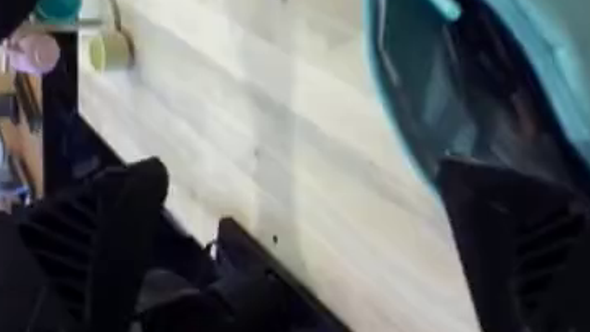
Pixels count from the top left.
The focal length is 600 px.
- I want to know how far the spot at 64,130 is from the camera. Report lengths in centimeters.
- The distance from the camera to the spot at 64,130 is 134.8 cm.
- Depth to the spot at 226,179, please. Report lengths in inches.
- The z-distance from the camera to the spot at 226,179 is 24.4 in.
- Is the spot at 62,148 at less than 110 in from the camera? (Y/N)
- Y
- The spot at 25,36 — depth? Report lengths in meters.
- Along the camera's viewing axis, the spot at 25,36 is 0.747 m out.
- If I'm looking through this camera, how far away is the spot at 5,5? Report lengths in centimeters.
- The spot at 5,5 is at a depth of 28.0 cm.
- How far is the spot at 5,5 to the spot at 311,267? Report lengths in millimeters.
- Going straight from the spot at 5,5 to the spot at 311,267 covers 336 mm.
